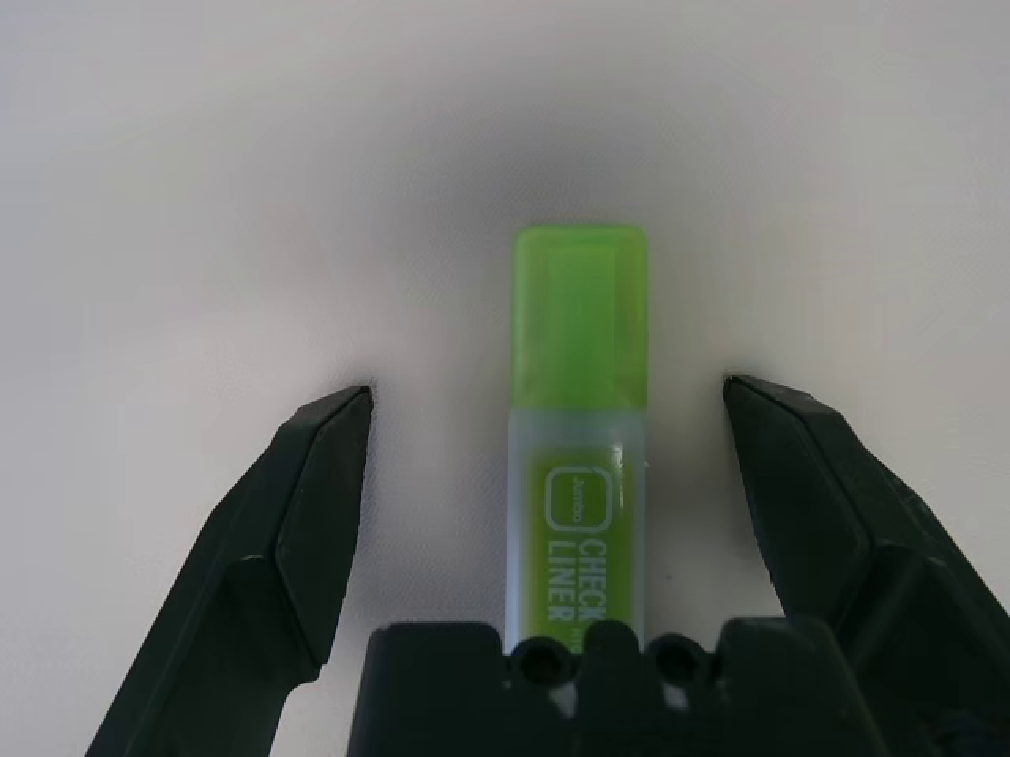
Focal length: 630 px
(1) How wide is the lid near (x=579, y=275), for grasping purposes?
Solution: Probably around 2.4 cm.
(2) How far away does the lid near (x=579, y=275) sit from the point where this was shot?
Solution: Looks like 11.3 cm.
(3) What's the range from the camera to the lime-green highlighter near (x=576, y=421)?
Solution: Somewhere near 11.1 cm.
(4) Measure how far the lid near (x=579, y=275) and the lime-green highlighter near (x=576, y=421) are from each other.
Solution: ~2.6 cm
